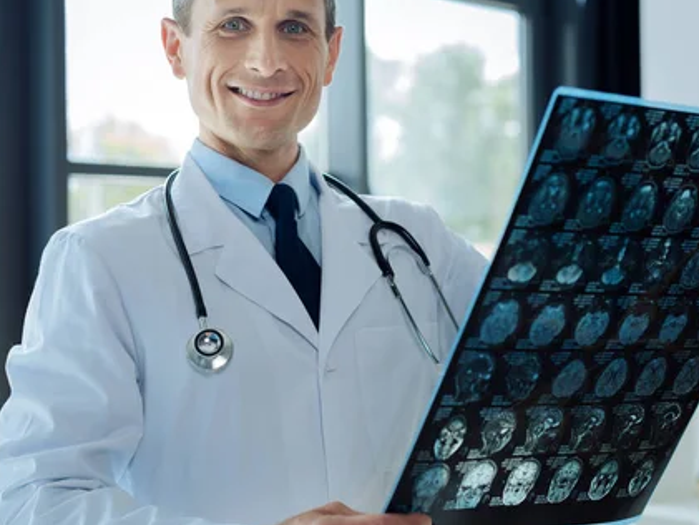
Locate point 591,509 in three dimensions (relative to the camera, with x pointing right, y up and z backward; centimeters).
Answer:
(20, -20, -91)

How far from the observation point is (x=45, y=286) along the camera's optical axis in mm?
1007

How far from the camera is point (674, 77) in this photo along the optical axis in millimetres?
3328

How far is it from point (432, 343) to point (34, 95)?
58.6 inches

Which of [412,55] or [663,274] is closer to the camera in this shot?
[663,274]

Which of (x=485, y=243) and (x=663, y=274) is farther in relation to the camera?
(x=485, y=243)

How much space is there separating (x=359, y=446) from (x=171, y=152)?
1688 millimetres

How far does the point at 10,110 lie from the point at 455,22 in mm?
1522

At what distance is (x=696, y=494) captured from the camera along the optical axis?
125 inches

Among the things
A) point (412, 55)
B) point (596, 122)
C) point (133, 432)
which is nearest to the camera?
point (596, 122)

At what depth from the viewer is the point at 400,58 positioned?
10.5 ft

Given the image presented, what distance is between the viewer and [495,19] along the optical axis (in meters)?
3.50

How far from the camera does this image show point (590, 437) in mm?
872

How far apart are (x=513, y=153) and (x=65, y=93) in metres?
1.67

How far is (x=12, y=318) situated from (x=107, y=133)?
1.59 feet

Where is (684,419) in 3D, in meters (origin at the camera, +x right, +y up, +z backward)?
(0.29, -0.14, -0.96)

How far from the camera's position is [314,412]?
1.08 meters

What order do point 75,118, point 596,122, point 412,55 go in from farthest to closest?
point 412,55
point 75,118
point 596,122

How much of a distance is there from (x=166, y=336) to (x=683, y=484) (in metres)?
2.49

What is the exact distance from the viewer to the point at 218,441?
1.03 meters

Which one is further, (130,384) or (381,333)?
(381,333)

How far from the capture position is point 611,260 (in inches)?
31.6

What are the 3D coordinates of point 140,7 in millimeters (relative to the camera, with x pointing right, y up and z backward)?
(-495, 603, -2592)
